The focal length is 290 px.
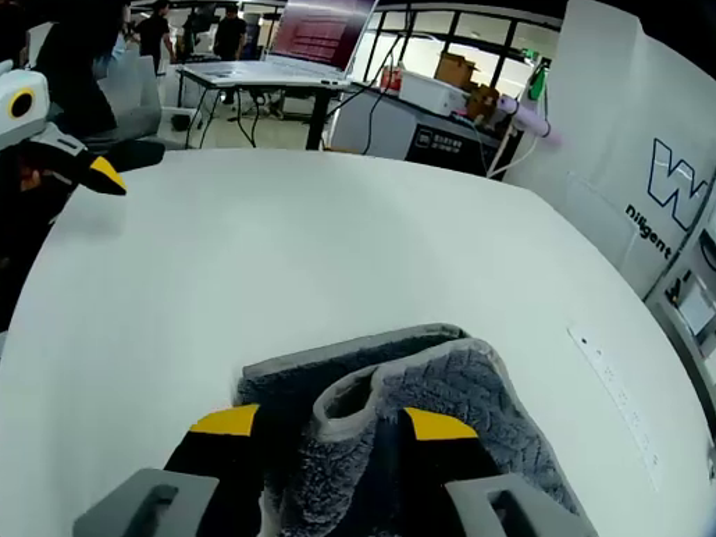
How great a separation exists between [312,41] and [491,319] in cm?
61.8

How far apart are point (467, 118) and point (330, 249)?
2.35 meters

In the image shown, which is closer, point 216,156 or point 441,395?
point 441,395

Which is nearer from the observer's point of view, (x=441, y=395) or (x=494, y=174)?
(x=441, y=395)

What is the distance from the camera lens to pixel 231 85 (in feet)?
1.13

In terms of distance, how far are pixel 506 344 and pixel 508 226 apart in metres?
0.33

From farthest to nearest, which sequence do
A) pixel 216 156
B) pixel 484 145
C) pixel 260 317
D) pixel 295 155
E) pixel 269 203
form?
pixel 484 145, pixel 295 155, pixel 216 156, pixel 269 203, pixel 260 317

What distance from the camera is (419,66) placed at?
382.0 cm

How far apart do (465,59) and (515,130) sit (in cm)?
81.5

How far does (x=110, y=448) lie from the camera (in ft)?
0.31

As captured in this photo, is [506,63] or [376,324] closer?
[376,324]

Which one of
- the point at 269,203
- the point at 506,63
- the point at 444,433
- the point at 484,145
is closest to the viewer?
the point at 444,433

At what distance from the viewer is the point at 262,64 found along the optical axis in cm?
51.8

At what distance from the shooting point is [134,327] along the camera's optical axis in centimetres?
15.8

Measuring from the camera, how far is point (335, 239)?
0.30 meters

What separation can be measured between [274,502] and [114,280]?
0.669ft

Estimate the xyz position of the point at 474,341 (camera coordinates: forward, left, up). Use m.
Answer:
(0.182, -0.079, -0.048)

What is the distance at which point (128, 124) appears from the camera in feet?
3.25

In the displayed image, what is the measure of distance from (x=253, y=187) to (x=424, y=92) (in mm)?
1909

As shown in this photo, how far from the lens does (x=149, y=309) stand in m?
0.17

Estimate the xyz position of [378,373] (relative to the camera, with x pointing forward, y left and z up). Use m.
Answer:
(0.147, -0.012, -0.055)

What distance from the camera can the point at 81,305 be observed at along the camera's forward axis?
148 mm

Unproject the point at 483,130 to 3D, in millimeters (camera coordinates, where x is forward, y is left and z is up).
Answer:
(2082, -1059, 1140)
